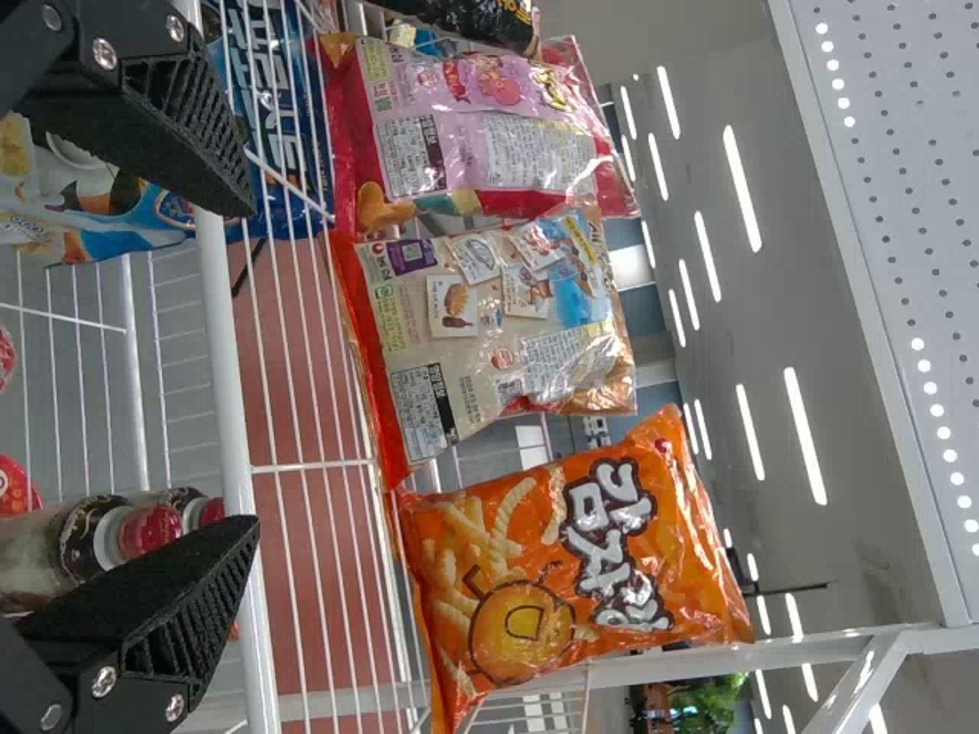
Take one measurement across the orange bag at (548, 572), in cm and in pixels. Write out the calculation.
Real size ≈ 21.3 cm
Edges: (421, 613), (714, 521)
Size in pixels = √((714 − 421)² + (613 − 521)²) = 307 px
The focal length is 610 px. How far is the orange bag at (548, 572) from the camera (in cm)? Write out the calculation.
Depth = focal length × real size ÷ size in pixels = 610 × 21.3 ÷ 307 = 42.3 cm
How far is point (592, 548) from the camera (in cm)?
39.8
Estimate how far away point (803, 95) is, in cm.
45.4
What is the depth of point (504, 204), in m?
0.442
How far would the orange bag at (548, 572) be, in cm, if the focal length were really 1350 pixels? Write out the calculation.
Depth = focal length × real size ÷ size in pixels = 1350 × 21.3 ÷ 307 = 93.7 cm
